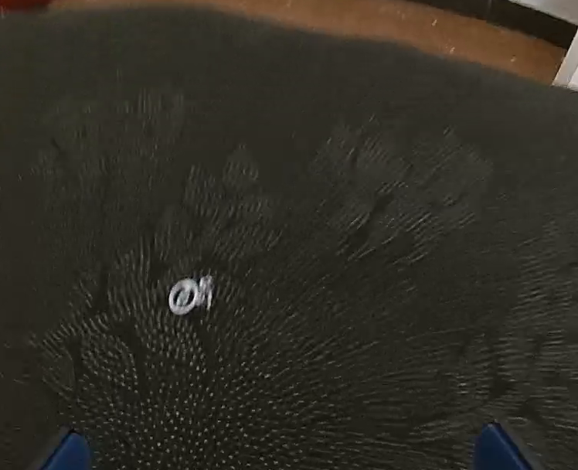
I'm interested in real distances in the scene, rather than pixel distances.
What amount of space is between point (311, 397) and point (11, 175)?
0.192 m

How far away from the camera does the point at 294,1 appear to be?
1.281 meters

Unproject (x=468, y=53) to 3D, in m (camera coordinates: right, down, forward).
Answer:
(0.492, -0.516, 1.186)

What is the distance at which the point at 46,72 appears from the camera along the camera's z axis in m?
0.282

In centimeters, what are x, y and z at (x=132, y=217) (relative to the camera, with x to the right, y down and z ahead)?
(-7.1, -0.9, 20.9)

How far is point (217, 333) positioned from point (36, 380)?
76mm

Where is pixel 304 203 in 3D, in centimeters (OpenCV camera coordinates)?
(0.7, -1.5, 21.9)

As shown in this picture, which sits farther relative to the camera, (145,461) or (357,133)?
(357,133)

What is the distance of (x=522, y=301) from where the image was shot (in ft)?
0.642

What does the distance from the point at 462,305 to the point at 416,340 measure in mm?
29

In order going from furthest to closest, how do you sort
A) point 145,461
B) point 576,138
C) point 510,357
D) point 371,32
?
point 371,32
point 576,138
point 510,357
point 145,461

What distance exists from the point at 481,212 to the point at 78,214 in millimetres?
196

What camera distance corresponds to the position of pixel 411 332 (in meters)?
0.183

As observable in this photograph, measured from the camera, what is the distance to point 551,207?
0.233 meters

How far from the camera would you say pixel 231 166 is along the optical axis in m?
0.231

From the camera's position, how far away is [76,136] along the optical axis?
9.55 inches

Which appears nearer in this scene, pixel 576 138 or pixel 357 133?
pixel 357 133

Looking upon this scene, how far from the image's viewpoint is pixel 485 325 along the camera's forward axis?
0.187 meters

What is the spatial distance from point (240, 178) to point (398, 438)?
5.40 inches

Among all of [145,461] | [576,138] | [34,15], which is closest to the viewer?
[145,461]

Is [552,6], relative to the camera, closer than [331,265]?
No

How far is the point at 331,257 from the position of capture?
0.202m

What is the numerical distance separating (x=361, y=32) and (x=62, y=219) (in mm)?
1168
